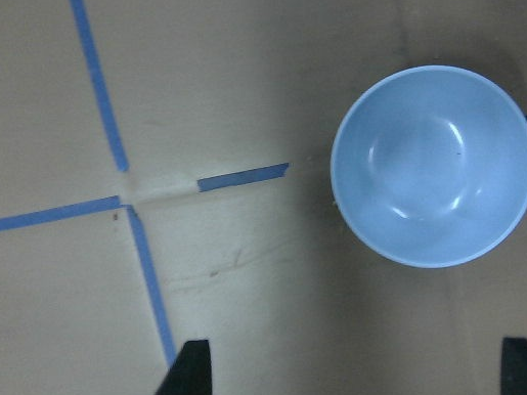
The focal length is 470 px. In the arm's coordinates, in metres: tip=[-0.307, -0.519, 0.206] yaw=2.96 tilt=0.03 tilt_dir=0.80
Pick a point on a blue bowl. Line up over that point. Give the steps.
Blue bowl: at (434, 166)
Spot straight below the gripper: (341, 210)
Error right in the picture ≈ 0.071 m
Error up in the picture ≈ 0.036 m
Picture right, in the arm's axes = (cos(yaw), sin(yaw)) = (cos(2.96), sin(2.96)) = (-0.984, 0.181)
Picture up, in the arm's axes = (-sin(yaw), cos(yaw)) = (-0.181, -0.984)
Move = error right * picture right + error up * picture up = 0.071 * (-0.984, 0.181) + 0.036 * (-0.181, -0.984) = (-0.076, -0.023) m
New position = tip + move = (-0.307, -0.519) + (-0.076, -0.023) = (-0.383, -0.542) m
Distance to move = sqrt((-0.076)^2 + (-0.023)^2) = 0.079 m
Lined up before moving (within 0.02 m)? 0.079 >= 0.02, so no
